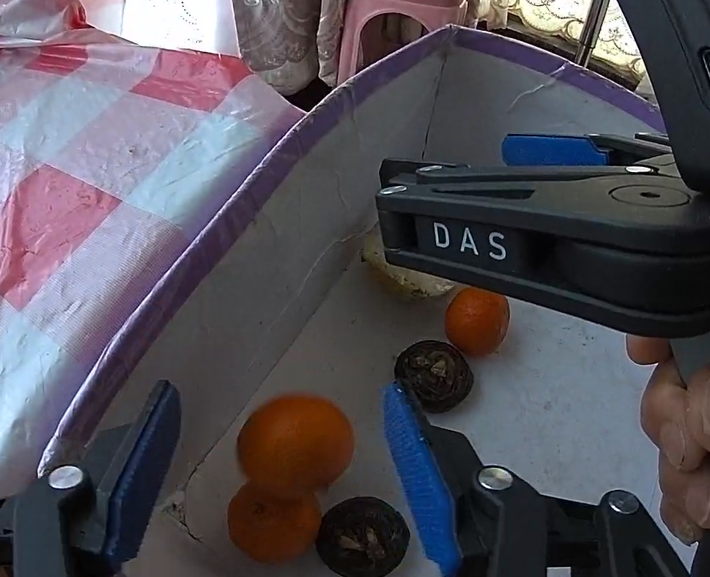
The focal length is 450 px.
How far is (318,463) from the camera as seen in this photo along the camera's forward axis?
0.16m

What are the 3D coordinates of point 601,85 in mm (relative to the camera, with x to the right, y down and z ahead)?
(157, -122, 230)

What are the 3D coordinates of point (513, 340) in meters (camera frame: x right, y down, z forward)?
(0.095, 0.031, 0.258)

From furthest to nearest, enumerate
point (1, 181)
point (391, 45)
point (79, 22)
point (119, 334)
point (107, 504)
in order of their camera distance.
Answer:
point (391, 45) > point (79, 22) > point (1, 181) > point (119, 334) > point (107, 504)

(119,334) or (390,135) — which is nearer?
(119,334)

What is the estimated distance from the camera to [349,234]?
264mm

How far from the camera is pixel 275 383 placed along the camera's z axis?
0.23 metres

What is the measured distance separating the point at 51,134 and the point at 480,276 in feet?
0.65

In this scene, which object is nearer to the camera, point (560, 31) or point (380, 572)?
point (380, 572)

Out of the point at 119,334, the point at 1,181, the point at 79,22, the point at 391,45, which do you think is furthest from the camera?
the point at 391,45

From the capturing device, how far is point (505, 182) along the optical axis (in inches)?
3.95

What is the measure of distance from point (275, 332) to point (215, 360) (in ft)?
0.18

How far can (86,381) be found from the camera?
4.13 inches

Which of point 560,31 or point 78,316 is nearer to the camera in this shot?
point 78,316

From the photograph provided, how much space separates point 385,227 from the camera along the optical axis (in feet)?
0.39

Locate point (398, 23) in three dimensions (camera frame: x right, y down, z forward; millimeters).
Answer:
(177, -893, 1348)

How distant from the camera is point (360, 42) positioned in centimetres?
101.5

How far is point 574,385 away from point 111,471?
250 millimetres

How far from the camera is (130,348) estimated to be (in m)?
0.12

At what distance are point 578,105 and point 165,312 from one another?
10.41 inches

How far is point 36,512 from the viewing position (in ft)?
0.18

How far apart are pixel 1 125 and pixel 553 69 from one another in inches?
12.69

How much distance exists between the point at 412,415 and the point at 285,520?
0.328 feet
